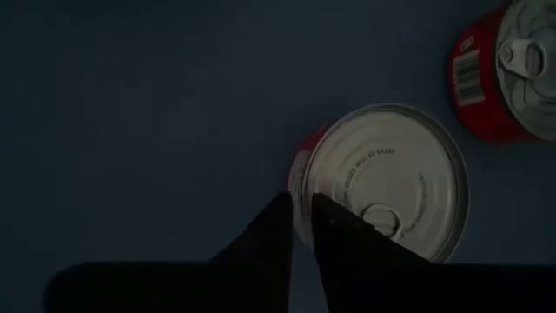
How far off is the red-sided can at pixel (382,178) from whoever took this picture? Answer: Its depth is about 4.9in.
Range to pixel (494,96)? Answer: That's 5.8in.
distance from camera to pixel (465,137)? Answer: 6.9in, roughly.
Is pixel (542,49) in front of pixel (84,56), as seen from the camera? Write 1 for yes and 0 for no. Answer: 0
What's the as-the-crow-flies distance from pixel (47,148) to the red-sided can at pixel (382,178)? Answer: approx 5.9in
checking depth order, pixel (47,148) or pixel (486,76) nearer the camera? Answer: Pixel (47,148), it seems.
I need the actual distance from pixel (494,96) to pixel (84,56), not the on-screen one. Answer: Around 8.0in, point to point.
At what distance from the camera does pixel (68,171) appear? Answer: Somewhere near 5.0in.
